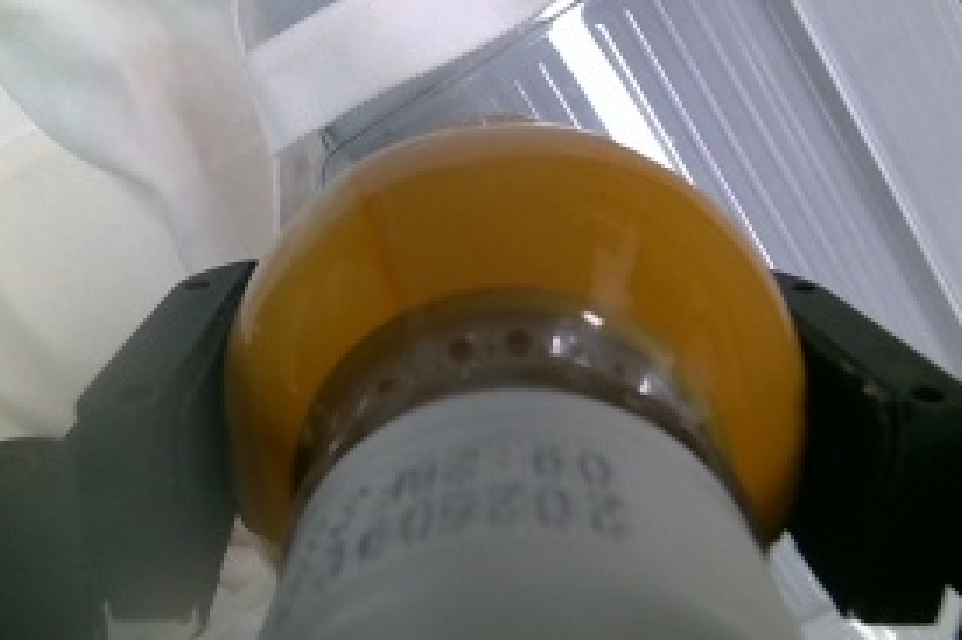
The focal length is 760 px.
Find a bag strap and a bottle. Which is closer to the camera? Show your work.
Bag strap: at (432, 15), depth ≈ 17.3 cm
Bottle: at (519, 386), depth ≈ 6.7 cm
Comparison: 6.7 < 17.3
Closer: bottle
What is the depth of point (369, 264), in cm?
7.6
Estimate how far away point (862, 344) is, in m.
0.08
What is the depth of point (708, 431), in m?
0.07
